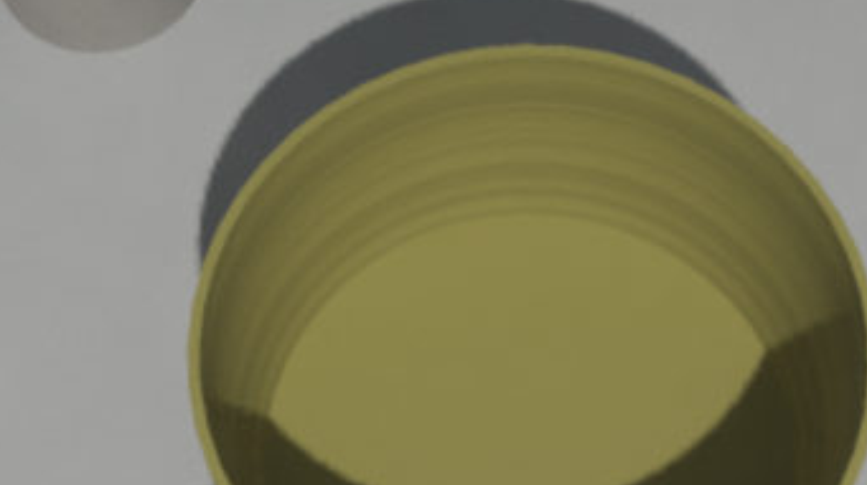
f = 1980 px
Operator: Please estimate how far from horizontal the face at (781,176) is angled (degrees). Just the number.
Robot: 88
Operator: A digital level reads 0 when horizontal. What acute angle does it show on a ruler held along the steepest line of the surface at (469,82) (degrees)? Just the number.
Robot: 90
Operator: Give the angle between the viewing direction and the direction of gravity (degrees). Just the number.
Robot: 27
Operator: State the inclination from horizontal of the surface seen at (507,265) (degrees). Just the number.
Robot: 0
